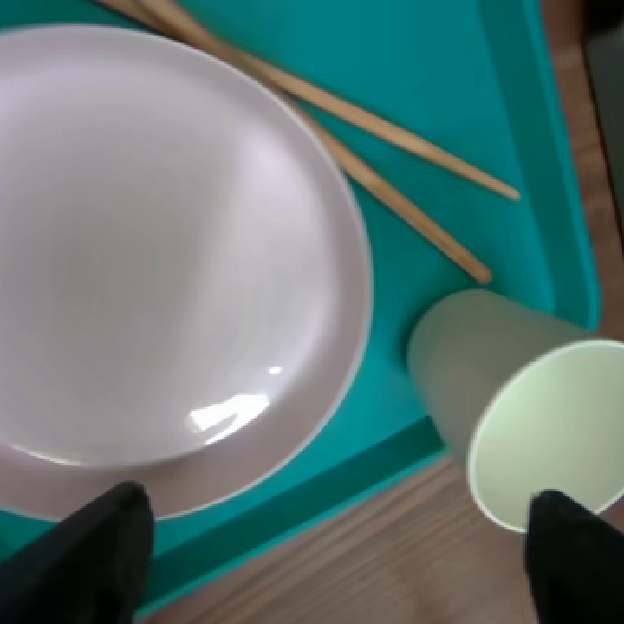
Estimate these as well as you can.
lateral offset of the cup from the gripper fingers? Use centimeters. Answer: From here, 7.9cm right.
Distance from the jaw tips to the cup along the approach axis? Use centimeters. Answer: 11.0cm in the pointing direction.
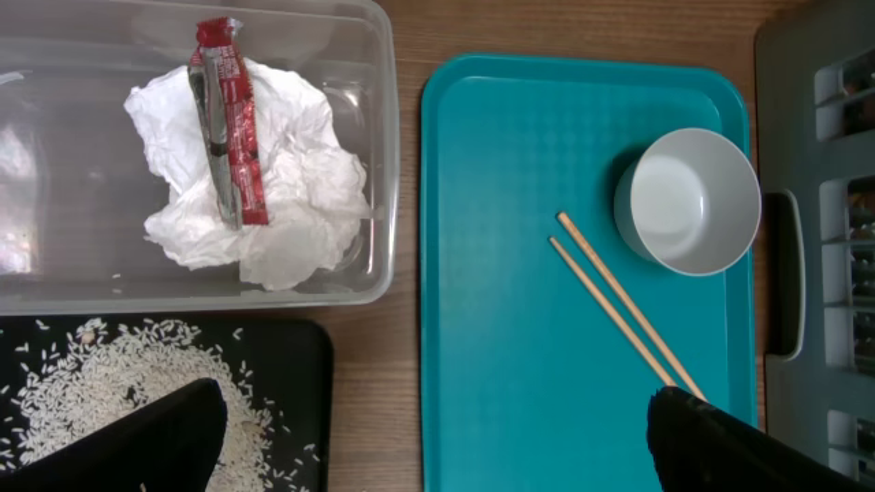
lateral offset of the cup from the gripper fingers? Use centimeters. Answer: From here, 23.0cm right.
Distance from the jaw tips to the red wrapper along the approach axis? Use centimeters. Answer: 20.1cm in the pointing direction.
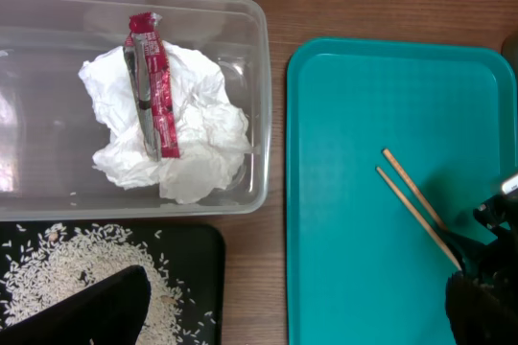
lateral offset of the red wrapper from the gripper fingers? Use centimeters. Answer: From here, 12.5cm left.
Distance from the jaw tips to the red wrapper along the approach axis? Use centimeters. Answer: 20.1cm in the pointing direction.
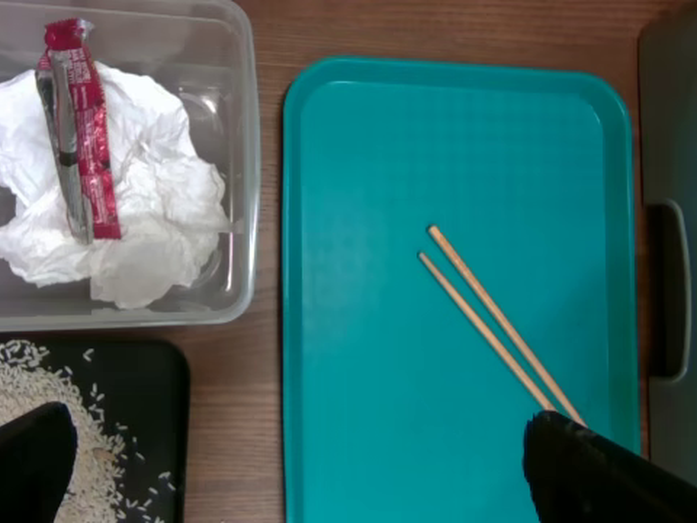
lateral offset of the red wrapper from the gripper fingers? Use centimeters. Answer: From here, 12.6cm left.
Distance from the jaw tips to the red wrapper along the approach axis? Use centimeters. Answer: 20.8cm in the pointing direction.
